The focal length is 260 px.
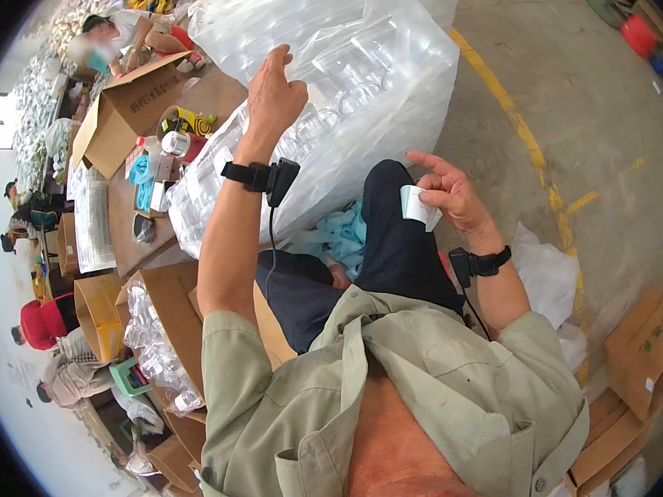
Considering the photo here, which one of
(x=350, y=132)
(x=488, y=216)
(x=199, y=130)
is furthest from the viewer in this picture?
(x=199, y=130)

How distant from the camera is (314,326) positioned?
58.6 cm

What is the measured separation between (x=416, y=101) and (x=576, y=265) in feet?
2.894

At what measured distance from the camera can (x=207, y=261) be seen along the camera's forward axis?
11.87 inches

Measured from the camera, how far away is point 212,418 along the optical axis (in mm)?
208

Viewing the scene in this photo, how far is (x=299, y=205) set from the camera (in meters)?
0.463

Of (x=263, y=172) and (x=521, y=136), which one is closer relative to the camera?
(x=263, y=172)

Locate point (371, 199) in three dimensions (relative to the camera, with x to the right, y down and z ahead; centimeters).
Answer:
(9.3, -11.5, 58.1)

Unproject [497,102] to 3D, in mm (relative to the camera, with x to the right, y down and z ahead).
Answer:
(742, -663, 832)

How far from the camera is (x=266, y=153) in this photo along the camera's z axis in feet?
0.986

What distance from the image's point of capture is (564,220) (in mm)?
780

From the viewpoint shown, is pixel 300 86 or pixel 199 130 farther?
pixel 199 130

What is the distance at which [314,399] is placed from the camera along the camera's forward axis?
0.233 m

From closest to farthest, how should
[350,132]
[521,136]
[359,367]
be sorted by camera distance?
[359,367] < [350,132] < [521,136]

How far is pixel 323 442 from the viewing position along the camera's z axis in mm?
146

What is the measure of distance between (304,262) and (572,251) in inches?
46.51

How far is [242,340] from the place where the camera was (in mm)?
270

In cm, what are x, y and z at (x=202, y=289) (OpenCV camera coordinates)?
(-17.4, 5.6, 30.9)

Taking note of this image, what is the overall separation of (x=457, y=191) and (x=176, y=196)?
596mm

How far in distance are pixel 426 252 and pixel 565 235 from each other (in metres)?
0.888

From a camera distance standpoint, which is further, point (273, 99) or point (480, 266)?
point (480, 266)

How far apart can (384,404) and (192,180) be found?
0.511 meters

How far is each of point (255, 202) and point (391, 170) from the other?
359 mm
